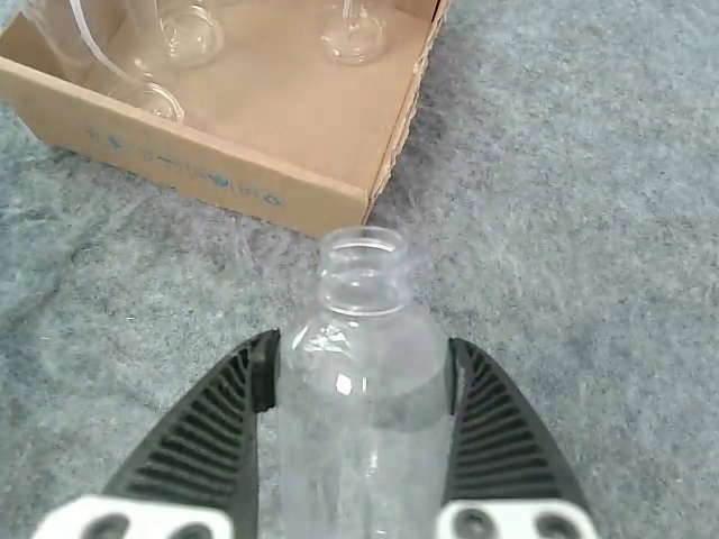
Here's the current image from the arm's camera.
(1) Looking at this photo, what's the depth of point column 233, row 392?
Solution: 11.0cm
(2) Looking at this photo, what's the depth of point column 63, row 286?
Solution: 23.2cm
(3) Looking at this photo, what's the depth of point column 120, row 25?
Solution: 27.1cm
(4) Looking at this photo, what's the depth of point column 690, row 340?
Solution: 27.1cm
